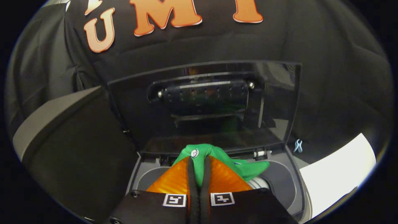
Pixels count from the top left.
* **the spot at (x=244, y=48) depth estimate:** 621 mm
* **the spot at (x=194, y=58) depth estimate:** 676 mm
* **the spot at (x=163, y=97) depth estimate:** 246 mm
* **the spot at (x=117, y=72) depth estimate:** 780 mm
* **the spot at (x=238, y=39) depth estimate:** 593 mm
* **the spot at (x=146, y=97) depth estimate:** 247 mm
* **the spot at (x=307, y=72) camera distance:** 625 mm
